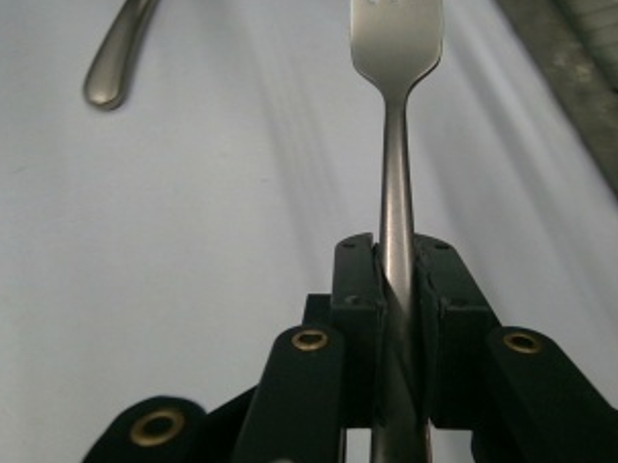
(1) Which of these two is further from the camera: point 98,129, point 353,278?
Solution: point 98,129
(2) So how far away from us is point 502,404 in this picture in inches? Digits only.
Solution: 2.3
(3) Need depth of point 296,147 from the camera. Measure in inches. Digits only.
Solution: 7.5
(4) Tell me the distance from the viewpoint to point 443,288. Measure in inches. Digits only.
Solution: 3.0
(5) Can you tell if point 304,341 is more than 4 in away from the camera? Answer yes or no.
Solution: No
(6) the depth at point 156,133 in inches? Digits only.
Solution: 7.9
